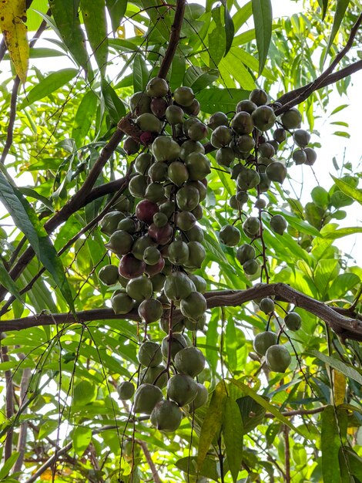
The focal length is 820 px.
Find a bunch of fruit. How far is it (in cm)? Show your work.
Position in the image: (179, 234)
Edges: (151, 420), (212, 114)
Apparent size = sqrt((212 - 151)^2 + (420 - 114)^2) = 312 px
Physical size: about 31.1 cm
Depth = focal length * physical size / apparent size = 820 * 31.1 / 312 = 81.7 cm
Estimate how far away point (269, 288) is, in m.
0.811
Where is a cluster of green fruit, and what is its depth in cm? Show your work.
Position in the image: (272, 339)
Edges: (272, 299), (274, 370)
Apparent size = sqrt((274 - 272)^2 + (370 - 299)^2) = 71 px
Physical size: about 7.5 cm
Depth = focal length * physical size / apparent size = 820 * 7.5 / 71 = 86.6 cm
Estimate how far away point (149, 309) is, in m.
0.786
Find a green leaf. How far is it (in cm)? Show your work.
Position in the image: (212, 421)
Edges: (199, 468), (223, 381)
Apparent size = sqrt((223 - 199)^2 + (468 - 381)^2) = 90 px
Physical size: about 9.4 cm
Depth = focal length * physical size / apparent size = 820 * 9.4 / 90 = 85.6 cm
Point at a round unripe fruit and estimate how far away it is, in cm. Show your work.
Position in the image: (166, 416)
Edges: (163, 400), (169, 431)
Apparent size = sqrt((169 - 163)^2 + (431 - 400)^2) = 32 px
Physical size: about 2.8 cm
Depth = focal length * physical size / apparent size = 820 * 2.8 / 32 = 71.8 cm
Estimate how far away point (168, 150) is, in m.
0.797
